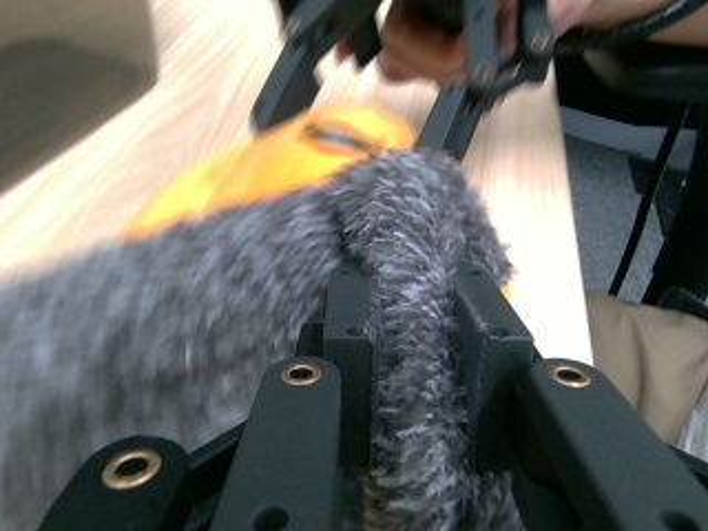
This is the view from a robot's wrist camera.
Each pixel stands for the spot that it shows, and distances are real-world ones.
What distance is there between the point at x=297, y=105 and the point at x=16, y=89? -> 18.6 cm
Is it the point at x=16, y=89 or the point at x=222, y=273 that's closer to the camera? -> the point at x=222, y=273
Estimate the camera's range to the point at x=401, y=357. -> 8.5 cm
What's the depth of the point at x=109, y=235 in this frame? -> 23.8 cm
Guess how far the point at x=498, y=363 is from the lens. -> 7.6 cm
Estimate, in the real 3D scene, the distance from the point at x=222, y=273 to the point at x=633, y=383. -> 31.6 cm
